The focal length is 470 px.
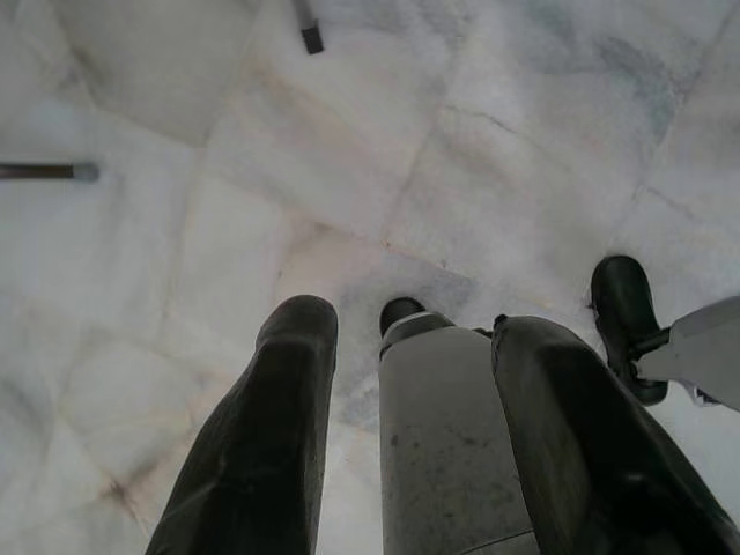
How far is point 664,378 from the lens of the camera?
50.3cm

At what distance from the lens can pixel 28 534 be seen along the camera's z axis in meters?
0.700

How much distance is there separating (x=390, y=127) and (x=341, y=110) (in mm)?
68

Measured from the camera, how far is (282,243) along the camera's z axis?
64.1 cm

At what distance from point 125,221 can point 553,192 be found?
583 mm

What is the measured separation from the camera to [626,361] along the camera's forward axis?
571 millimetres

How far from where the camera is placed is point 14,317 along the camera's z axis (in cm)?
67.6

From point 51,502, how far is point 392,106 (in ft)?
2.471

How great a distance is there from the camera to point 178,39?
630 mm

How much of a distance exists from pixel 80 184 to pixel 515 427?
0.735 meters

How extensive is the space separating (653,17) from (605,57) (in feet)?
0.237

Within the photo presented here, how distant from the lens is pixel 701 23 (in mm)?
595

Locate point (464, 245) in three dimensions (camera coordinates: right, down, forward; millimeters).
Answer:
(117, -42, 630)

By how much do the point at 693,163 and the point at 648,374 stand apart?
0.946 feet

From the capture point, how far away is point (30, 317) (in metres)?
0.674

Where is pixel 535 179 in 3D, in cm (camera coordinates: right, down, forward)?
(21.0, -12.8, 61.9)

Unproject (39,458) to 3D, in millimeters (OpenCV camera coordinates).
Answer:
(-496, 267, 690)

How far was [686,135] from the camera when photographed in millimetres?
607
